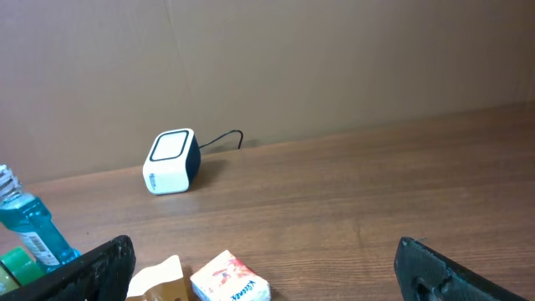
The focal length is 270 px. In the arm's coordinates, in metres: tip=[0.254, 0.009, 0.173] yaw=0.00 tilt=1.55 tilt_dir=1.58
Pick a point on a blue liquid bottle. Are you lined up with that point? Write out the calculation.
Blue liquid bottle: pixel (25, 213)
Spot straight below the gripper: below the image
Offset right in the image ≈ -0.294 m
Offset up in the image ≈ 0.172 m
Image right, in the arm's axes = (cos(yaw), sin(yaw)) = (cos(0.00), sin(0.00)) = (1.000, 0.000)
Image up, in the arm's axes = (-sin(yaw), cos(yaw)) = (0.000, 1.000)
Move = offset right * image right + offset up * image up = -0.294 * (1.000, 0.000) + 0.172 * (0.000, 1.000) = (-0.294, 0.172) m
Target = tip + move = (0.254, 0.009) + (-0.294, 0.172) = (-0.040, 0.181) m
Length of the move = sqrt((-0.294)^2 + 0.172^2) = 0.341 m
Lined up (within 0.02 m)? 0.341 >= 0.02, so no
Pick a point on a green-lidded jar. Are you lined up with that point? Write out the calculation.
Green-lidded jar: pixel (21, 271)
Spot straight below the gripper: below the image
Offset right in the image ≈ -0.330 m
Offset up in the image ≈ 0.158 m
Image right, in the arm's axes = (cos(yaw), sin(yaw)) = (cos(0.00), sin(0.00)) = (1.000, 0.000)
Image up, in the arm's axes = (-sin(yaw), cos(yaw)) = (0.000, 1.000)
Move = offset right * image right + offset up * image up = -0.330 * (1.000, 0.000) + 0.158 * (0.000, 1.000) = (-0.330, 0.158) m
Target = tip + move = (0.254, 0.009) + (-0.330, 0.158) = (-0.076, 0.167) m
Length of the move = sqrt((-0.330)^2 + 0.158^2) = 0.366 m
Lined up (within 0.02 m)? 0.366 >= 0.02, so no
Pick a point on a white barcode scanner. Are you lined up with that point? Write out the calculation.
White barcode scanner: pixel (171, 164)
Spot straight below the gripper: below the image
Offset right in the image ≈ -0.206 m
Offset up in the image ≈ 0.371 m
Image right, in the arm's axes = (cos(yaw), sin(yaw)) = (cos(0.00), sin(0.00)) = (1.000, 0.000)
Image up, in the arm's axes = (-sin(yaw), cos(yaw)) = (0.000, 1.000)
Move = offset right * image right + offset up * image up = -0.206 * (1.000, 0.000) + 0.371 * (0.000, 1.000) = (-0.206, 0.371) m
Target = tip + move = (0.254, 0.009) + (-0.206, 0.371) = (0.048, 0.380) m
Length of the move = sqrt((-0.206)^2 + 0.371^2) = 0.424 m
Lined up (within 0.02 m)? 0.424 >= 0.02, so no
